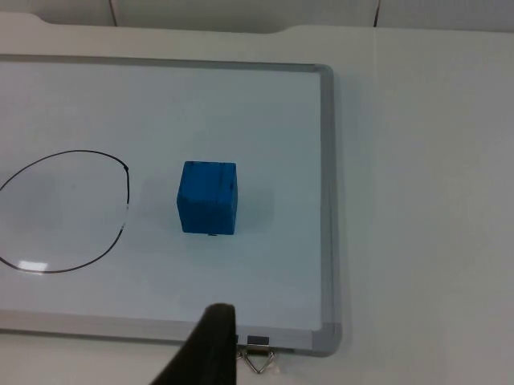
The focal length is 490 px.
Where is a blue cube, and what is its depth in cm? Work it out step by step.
Location: (207, 190)
Opposite edges: (205, 233), (208, 162)
Size in pixels = sqrt((208 - 205)^2 + (233 - 162)^2) = 71 px
Actual size ≈ 6.9 cm
Depth = focal length * actual size / size in pixels = 490 * 6.9 / 71 = 47.6 cm
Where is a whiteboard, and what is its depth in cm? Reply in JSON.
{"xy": [100, 134], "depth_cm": 57.0}
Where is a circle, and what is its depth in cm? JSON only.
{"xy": [65, 204], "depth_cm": 50.4}
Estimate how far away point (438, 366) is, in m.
0.394
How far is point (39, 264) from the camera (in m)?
0.458
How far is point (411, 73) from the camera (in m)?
0.645
